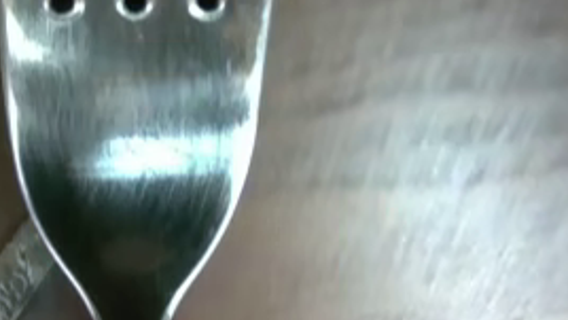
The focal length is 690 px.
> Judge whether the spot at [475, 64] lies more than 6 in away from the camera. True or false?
False.
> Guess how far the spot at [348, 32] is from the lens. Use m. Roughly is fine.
0.08 m.
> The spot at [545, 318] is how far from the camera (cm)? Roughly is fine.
10 cm.
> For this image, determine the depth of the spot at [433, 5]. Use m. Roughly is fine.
0.08 m.
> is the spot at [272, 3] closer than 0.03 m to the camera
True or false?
False.
